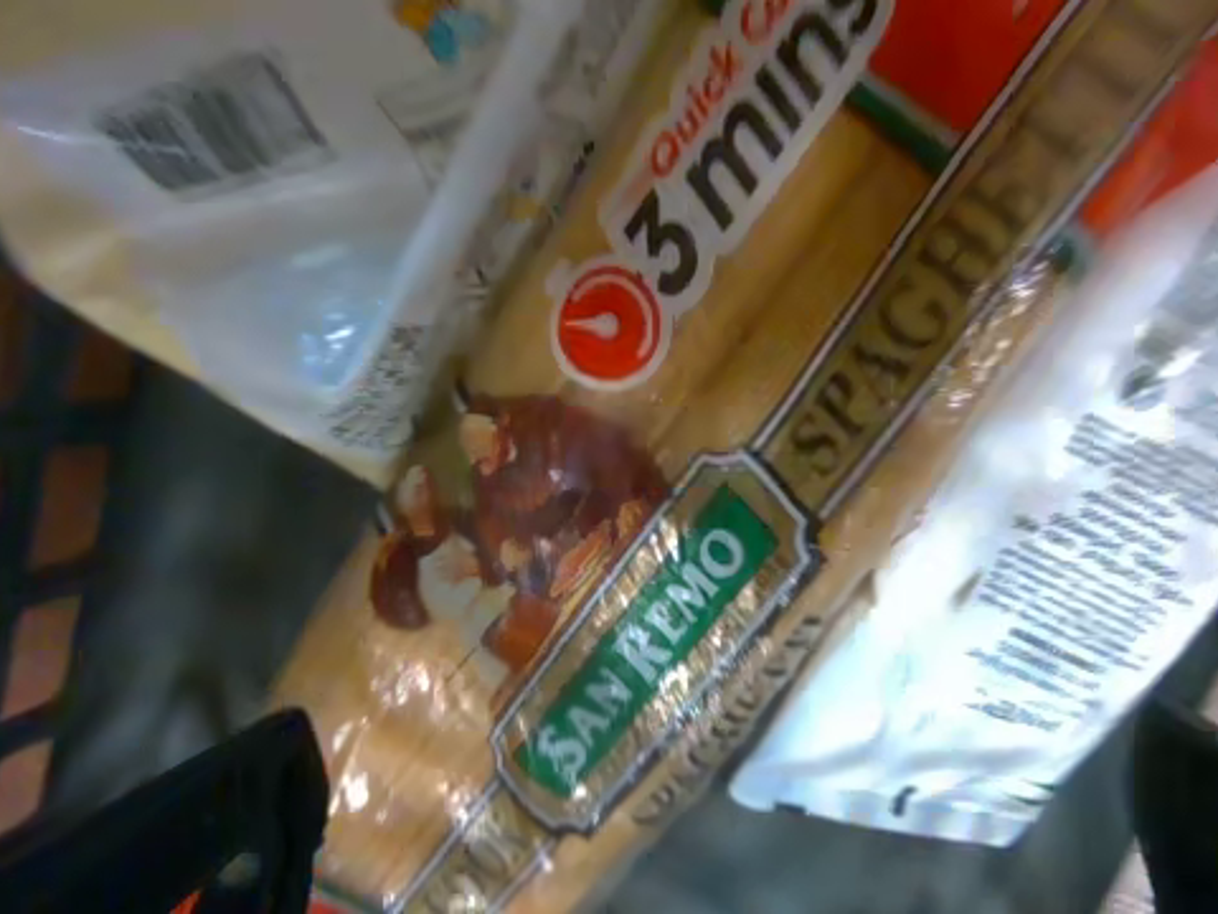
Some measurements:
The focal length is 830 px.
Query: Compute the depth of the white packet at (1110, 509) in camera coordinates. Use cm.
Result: Maybe 14.2 centimeters.
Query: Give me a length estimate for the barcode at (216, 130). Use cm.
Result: It comes to about 2.4 centimeters.
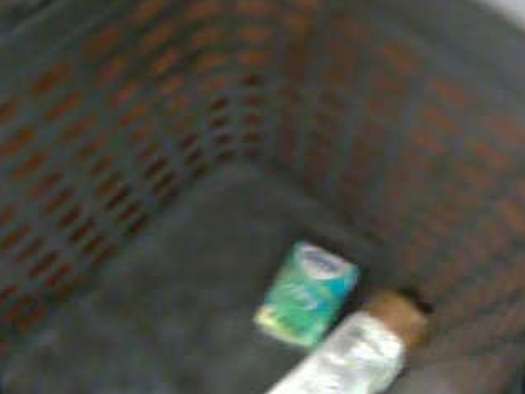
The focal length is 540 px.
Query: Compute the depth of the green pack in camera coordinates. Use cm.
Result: Maybe 41.2 centimeters.
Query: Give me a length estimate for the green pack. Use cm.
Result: It comes to about 7.6 centimeters.
